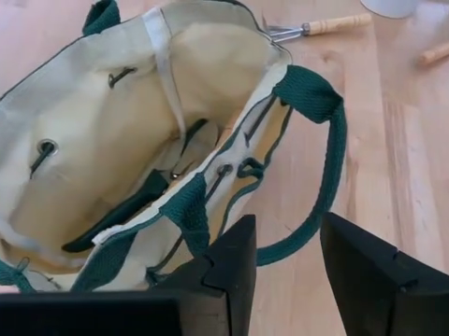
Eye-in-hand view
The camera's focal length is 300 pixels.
> Alignment check: must the bag @ (115, 157) move left or right in the picture to be in line with the fixed gripper?
right
> Up or down: where is the pale wooden handle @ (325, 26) in the image relative to the bag @ (115, 157)?
up
> On which side of the gripper's jaws does the pale wooden handle appear in the photo, left or right?
right
> With respect to the pale wooden handle, where is the bag @ (115, 157) in depth from the camera: farther or closer?
closer
